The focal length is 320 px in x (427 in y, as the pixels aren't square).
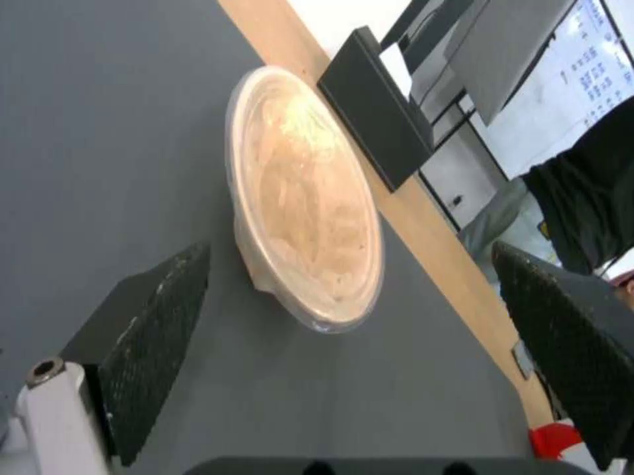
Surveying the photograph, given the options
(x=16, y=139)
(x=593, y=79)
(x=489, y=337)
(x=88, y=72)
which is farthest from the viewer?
(x=593, y=79)

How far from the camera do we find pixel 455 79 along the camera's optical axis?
2.37m

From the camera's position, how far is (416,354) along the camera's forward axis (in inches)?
14.98

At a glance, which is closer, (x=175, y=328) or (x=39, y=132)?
(x=175, y=328)

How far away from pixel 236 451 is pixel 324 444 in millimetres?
71

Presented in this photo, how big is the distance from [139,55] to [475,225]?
1.27 m

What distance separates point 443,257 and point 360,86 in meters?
0.30

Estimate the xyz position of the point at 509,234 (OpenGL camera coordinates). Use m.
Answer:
(0.676, 0.009, -1.117)

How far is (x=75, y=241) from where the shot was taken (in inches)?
6.63

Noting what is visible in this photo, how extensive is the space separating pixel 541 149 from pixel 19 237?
276.6cm

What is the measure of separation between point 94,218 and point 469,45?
1.74m

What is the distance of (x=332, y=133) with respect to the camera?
333mm

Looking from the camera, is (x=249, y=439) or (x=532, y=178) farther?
(x=532, y=178)

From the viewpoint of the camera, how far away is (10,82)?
0.18m

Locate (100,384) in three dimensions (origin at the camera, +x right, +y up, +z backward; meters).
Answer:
(-0.045, -0.023, -0.065)

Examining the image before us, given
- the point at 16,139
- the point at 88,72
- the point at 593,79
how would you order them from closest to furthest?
1. the point at 16,139
2. the point at 88,72
3. the point at 593,79

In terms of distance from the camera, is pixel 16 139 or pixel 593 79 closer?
pixel 16 139

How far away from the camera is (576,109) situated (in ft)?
6.88

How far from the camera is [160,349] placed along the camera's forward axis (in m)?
0.09

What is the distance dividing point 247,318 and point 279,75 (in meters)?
0.16

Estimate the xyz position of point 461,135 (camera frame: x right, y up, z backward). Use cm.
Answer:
(113.7, 60.6, -251.6)

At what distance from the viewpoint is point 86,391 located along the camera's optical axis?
0.213 ft

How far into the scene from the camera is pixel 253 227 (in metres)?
0.17
